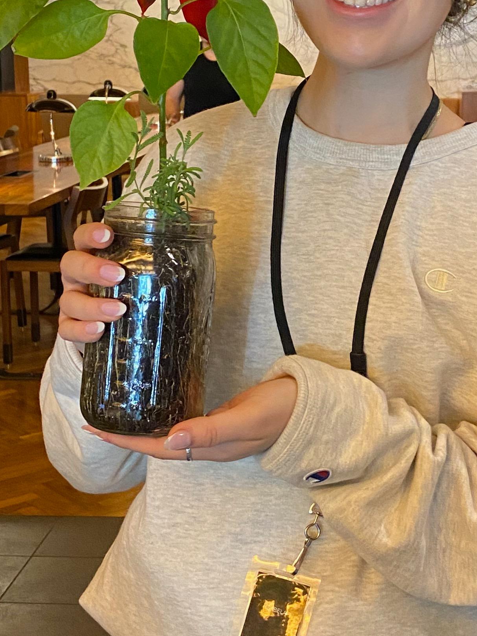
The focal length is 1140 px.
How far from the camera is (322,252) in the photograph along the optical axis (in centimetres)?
94

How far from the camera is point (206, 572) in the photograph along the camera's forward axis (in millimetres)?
938

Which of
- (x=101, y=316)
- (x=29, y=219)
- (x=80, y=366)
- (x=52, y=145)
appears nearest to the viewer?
(x=101, y=316)

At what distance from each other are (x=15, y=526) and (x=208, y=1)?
3187 mm

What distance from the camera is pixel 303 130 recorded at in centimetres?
97

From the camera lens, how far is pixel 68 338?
845mm

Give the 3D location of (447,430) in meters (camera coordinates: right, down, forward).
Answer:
(0.16, 0.08, 0.86)

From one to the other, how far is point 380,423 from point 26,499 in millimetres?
3328

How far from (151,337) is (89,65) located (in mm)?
14349

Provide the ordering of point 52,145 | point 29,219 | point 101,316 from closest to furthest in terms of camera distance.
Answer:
point 101,316, point 52,145, point 29,219

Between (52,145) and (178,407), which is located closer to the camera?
(178,407)

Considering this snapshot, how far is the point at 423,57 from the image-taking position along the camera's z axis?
0.95m

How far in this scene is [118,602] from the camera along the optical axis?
1.01 metres

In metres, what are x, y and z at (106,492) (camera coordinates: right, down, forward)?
(-0.11, 0.14, 0.97)

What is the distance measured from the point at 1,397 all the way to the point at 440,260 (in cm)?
448

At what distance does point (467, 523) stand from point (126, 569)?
31 cm

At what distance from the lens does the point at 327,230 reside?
3.08ft

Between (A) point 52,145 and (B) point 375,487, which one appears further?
(A) point 52,145

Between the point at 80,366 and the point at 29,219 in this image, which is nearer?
the point at 80,366

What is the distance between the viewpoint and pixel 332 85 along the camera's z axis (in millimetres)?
955

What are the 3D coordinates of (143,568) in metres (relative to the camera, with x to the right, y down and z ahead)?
(-0.08, 0.21, 0.98)

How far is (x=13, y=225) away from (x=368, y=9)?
19.7 ft

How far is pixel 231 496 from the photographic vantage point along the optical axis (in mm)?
934
